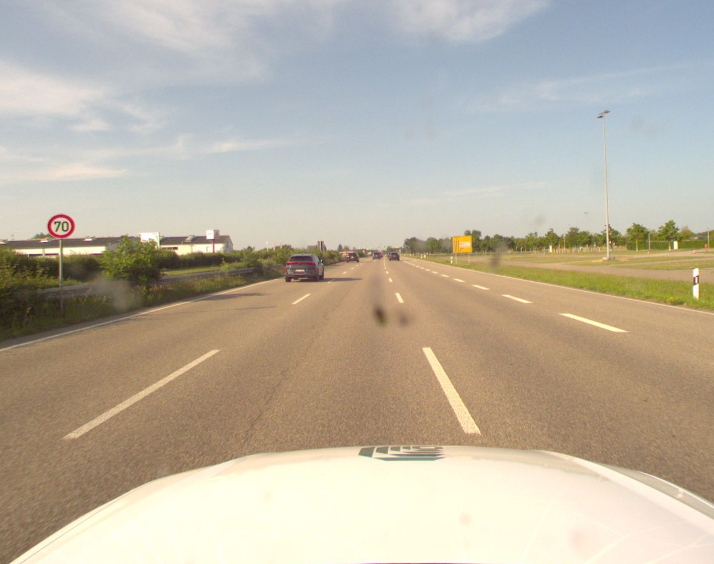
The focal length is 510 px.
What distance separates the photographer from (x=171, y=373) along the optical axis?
703 centimetres

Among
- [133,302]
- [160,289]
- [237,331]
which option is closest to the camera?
[237,331]

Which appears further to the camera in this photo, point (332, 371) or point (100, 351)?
point (100, 351)

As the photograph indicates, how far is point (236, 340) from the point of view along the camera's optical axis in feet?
31.2

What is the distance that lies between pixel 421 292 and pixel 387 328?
969cm

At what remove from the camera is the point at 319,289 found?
915 inches

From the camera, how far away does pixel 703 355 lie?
7.16 metres

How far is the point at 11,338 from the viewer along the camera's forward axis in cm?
1036

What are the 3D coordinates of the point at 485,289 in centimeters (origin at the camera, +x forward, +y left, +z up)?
(2150, -555, -28)

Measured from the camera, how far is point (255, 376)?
6.70 meters

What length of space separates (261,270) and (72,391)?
29.5 meters

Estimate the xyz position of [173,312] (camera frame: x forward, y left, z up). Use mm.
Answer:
(14423, 4897, -790)

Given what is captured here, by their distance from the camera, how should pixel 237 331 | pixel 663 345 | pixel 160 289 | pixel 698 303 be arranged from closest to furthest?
pixel 663 345 → pixel 237 331 → pixel 698 303 → pixel 160 289

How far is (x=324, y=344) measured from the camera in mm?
8888

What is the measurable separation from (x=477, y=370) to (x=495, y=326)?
4.19 m

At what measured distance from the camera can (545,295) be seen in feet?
58.1

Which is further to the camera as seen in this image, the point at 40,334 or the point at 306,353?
the point at 40,334

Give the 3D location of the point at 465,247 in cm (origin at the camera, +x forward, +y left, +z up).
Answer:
(6738, -1470, 461)

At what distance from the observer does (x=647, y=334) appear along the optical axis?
9084 millimetres

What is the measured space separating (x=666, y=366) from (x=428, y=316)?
6465mm

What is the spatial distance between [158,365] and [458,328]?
18.3 feet

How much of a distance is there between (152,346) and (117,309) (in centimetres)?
596

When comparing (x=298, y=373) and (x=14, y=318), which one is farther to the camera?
(x=14, y=318)
